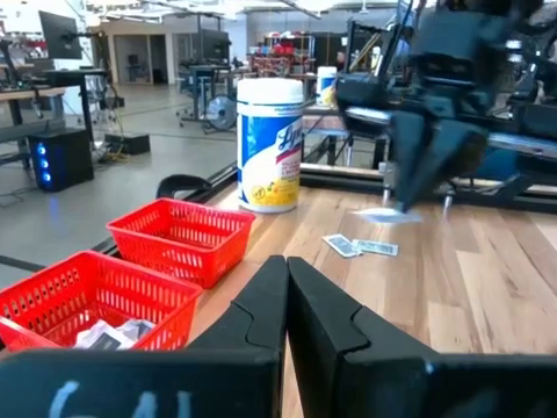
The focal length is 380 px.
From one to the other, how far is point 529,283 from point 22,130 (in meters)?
3.897

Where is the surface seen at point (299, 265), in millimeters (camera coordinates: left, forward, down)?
(-5, 100, 15)

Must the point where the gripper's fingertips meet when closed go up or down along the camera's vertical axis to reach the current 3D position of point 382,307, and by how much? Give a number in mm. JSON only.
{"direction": "down", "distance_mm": 84}

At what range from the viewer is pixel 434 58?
0.283m

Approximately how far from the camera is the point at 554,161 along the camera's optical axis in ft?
0.925

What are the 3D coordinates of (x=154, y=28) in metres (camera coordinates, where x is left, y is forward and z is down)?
(1.650, 4.912, -2.403)

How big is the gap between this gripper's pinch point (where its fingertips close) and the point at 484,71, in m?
0.256

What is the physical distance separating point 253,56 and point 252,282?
16.249ft

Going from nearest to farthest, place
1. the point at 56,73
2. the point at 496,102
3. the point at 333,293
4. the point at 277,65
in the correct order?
the point at 333,293
the point at 496,102
the point at 56,73
the point at 277,65

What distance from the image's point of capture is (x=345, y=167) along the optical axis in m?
0.855

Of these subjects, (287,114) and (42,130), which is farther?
(42,130)

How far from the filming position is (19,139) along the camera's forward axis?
333.7 centimetres

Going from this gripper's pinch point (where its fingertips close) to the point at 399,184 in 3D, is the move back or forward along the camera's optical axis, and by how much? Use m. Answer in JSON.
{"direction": "forward", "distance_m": 0.194}

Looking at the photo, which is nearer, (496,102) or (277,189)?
(496,102)

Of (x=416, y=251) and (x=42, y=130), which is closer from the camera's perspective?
(x=416, y=251)

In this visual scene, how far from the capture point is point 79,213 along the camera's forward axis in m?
2.757

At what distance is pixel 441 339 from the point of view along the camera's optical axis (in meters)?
0.360

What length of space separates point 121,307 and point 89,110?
4.178 m

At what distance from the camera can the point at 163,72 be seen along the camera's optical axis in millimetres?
5111

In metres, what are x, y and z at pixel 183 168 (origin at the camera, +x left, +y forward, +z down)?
(0.950, 3.714, -0.400)

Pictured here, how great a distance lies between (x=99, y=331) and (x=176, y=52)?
5358 millimetres

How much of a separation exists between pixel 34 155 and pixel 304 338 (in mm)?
3750

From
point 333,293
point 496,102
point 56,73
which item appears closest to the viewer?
point 333,293

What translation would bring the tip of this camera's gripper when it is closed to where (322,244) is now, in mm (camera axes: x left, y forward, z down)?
(-57, 429, 30)

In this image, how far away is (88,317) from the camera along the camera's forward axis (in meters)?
0.362

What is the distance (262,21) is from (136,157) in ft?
7.519

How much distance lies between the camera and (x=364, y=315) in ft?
0.236
